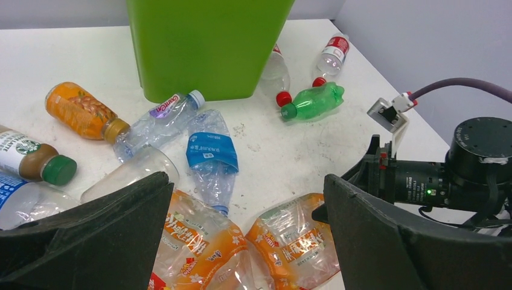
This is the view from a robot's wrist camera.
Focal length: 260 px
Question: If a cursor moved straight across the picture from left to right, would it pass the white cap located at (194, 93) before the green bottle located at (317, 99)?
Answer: Yes

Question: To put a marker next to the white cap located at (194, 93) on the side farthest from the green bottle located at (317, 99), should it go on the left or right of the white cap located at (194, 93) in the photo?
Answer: Left

